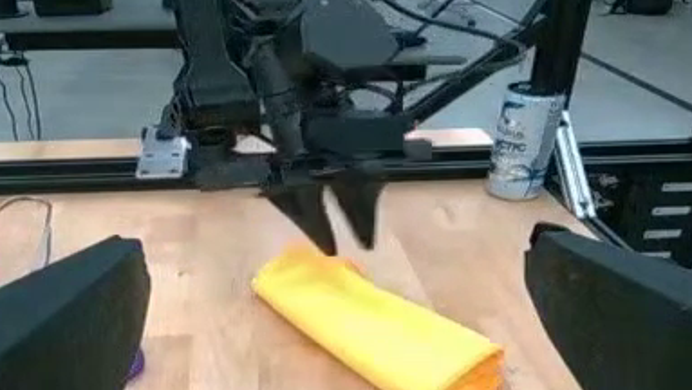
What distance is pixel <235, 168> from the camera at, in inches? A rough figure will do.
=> about 17 inches
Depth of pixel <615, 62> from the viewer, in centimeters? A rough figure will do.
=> about 332 centimeters
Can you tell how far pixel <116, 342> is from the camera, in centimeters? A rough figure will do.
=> about 9 centimeters
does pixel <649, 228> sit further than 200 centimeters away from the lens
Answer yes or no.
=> no
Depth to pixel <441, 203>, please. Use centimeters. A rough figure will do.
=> about 67 centimeters
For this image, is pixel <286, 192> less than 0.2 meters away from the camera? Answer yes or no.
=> no
